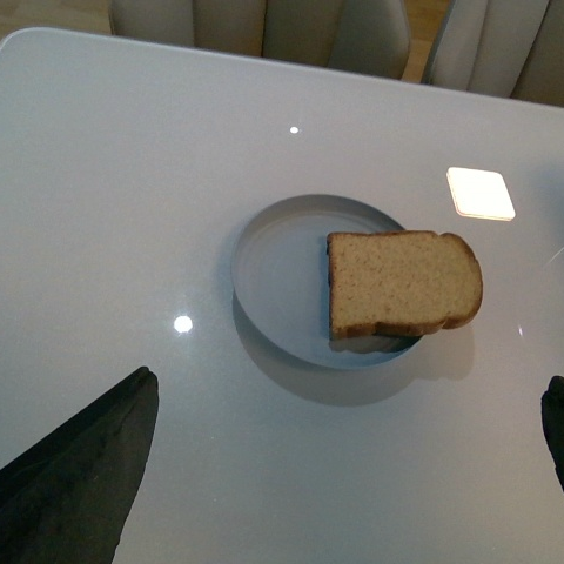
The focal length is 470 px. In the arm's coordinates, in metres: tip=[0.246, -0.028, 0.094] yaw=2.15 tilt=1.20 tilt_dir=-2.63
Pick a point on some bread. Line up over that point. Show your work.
Bread: at (402, 280)
Spot straight below the gripper: below the image
Gap right in the image ≈ 0.128 m
Gap up in the image ≈ 0.234 m
Image right, in the arm's axes = (cos(yaw), sin(yaw)) = (cos(2.15), sin(2.15)) = (-0.547, 0.837)
Image up, in the arm's axes = (-sin(yaw), cos(yaw)) = (-0.837, -0.547)
Move = gap right × image right + gap up × image up = 0.128 × (-0.547, 0.837) + 0.234 × (-0.837, -0.547) = (-0.266, -0.021) m
Target = tip + move = (0.246, -0.028) + (-0.266, -0.021) = (-0.020, -0.049) m
Distance to move = √((-0.266)² + (-0.021)²) = 0.267 m
Lined up before the move (within 0.02 m)? 0.267 ≥ 0.02, so no
